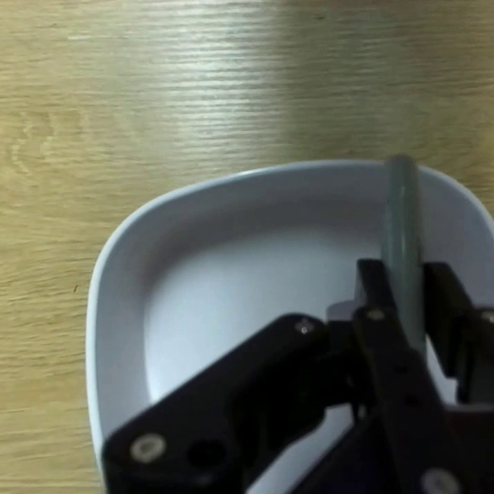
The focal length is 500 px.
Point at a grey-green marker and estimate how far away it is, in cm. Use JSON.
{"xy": [403, 219], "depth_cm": 16.8}
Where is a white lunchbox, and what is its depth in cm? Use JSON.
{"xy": [244, 294], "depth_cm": 26.0}
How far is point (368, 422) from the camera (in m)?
0.09
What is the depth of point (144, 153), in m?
0.26
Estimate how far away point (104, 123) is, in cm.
26.0
